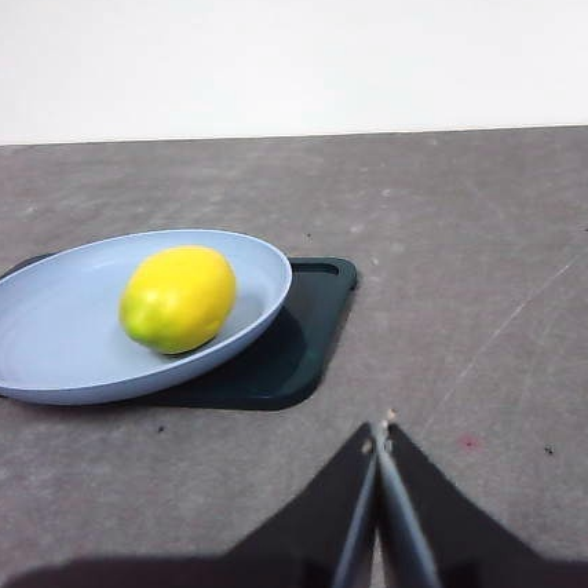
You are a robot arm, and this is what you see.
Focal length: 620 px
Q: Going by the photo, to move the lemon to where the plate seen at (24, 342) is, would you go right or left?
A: left
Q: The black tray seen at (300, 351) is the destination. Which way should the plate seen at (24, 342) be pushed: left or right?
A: right
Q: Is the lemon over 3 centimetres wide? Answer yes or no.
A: Yes
